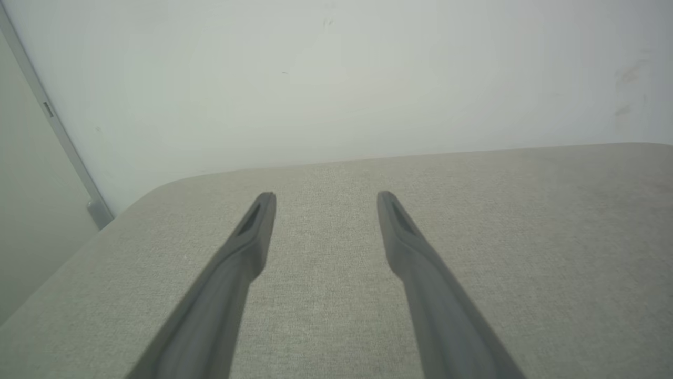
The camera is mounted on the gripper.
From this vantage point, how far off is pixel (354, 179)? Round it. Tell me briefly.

Along the camera's viewing axis, pixel (354, 179) is 43 centimeters out.

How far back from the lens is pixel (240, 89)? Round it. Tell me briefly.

The distance between the lens and pixel (240, 89) is 61 centimeters.

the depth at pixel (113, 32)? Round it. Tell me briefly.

Relative to the camera, pixel (113, 32) sits at a depth of 55 centimeters.

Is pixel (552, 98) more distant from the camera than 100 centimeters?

No

